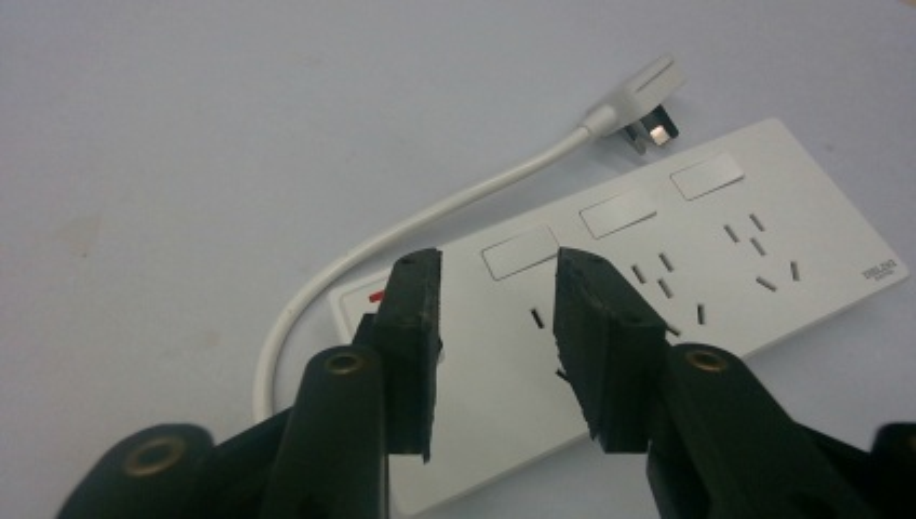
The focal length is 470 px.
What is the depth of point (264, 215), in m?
0.221
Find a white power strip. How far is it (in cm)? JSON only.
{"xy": [729, 230], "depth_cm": 18.7}
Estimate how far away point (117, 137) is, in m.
0.240
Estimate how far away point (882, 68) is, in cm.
25.2
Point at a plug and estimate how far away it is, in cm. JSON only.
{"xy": [627, 113], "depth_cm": 20.9}
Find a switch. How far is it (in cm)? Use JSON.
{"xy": [526, 249], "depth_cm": 18.4}
